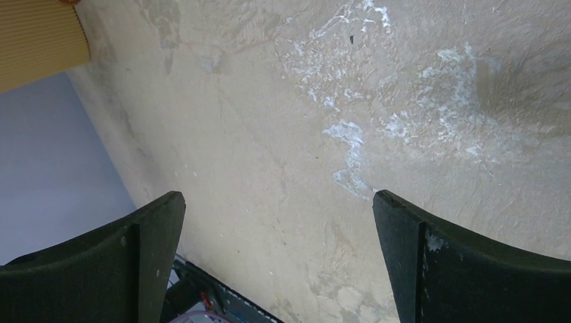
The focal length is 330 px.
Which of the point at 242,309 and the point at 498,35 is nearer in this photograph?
the point at 498,35

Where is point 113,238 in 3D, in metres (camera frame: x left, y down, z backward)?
(0.047, 0.021, -0.088)

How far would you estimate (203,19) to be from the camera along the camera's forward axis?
0.893ft

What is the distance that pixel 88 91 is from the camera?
66.3 cm

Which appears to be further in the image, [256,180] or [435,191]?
[256,180]

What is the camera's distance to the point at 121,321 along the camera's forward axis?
0.090 metres

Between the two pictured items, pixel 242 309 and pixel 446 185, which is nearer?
pixel 446 185

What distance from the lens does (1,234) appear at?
697 millimetres

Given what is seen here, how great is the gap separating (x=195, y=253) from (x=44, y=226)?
16.11 inches

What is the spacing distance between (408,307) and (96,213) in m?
0.884

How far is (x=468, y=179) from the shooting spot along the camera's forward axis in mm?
171

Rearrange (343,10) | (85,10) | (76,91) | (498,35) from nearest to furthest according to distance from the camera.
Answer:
1. (498,35)
2. (343,10)
3. (85,10)
4. (76,91)

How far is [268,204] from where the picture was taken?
337 millimetres

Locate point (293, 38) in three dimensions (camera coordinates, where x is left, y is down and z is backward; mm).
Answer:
(-5, -80, -212)

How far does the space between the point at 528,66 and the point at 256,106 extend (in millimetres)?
189

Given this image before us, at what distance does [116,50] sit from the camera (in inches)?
17.57

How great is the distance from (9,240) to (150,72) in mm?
611

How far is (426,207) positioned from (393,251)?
87mm

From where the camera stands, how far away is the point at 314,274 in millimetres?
336

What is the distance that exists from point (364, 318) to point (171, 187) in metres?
0.379

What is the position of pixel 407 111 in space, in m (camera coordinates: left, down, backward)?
(-0.066, -0.027, -0.179)

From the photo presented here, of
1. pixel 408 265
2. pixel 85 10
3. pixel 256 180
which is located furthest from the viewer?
pixel 85 10

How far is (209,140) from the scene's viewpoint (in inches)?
14.41
